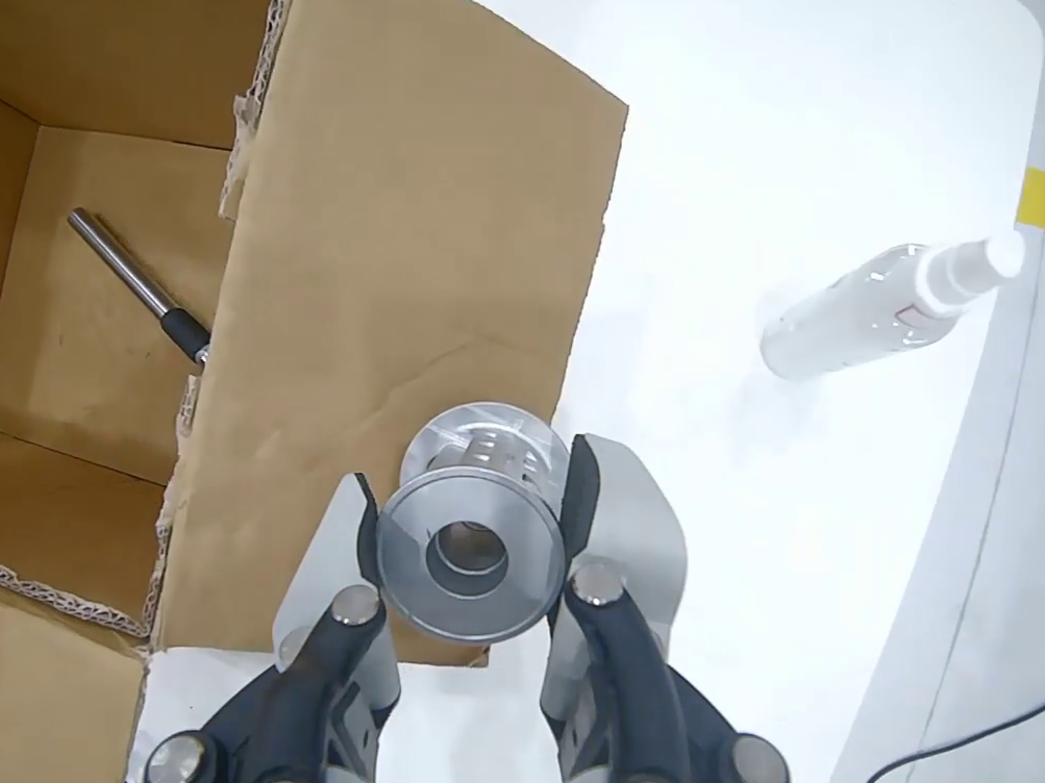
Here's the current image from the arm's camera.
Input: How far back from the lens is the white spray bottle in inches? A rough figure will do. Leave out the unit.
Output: 7
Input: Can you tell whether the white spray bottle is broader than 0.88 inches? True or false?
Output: True
